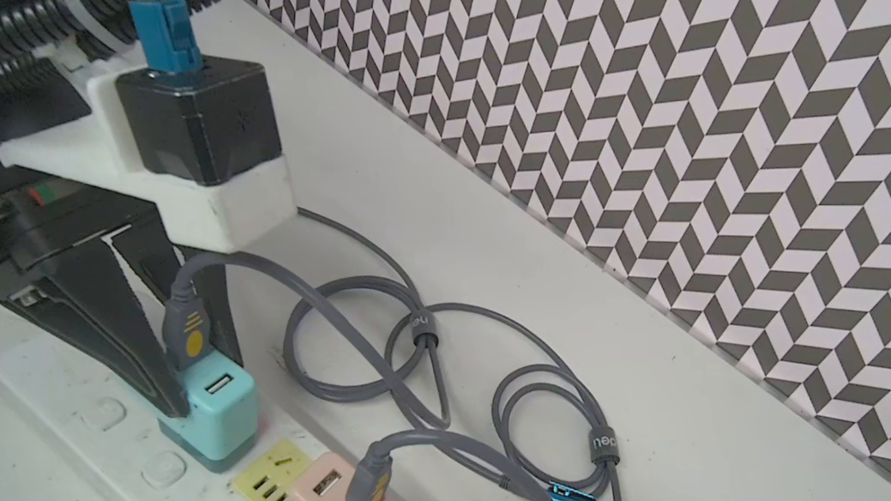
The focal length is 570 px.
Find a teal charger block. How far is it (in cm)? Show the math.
Pixel: (215, 431)
Edge pixels: (184, 448), (246, 372)
Size in pixels = sqrt((246 - 184)^2 + (448 - 372)^2) = 98 px
Real size: about 4.5 cm
Distance from the camera = focal length * real size / size in pixels = 570 * 4.5 / 98 = 26.2 cm
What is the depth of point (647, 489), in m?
0.403
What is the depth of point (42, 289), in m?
0.214
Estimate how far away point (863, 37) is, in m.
0.372
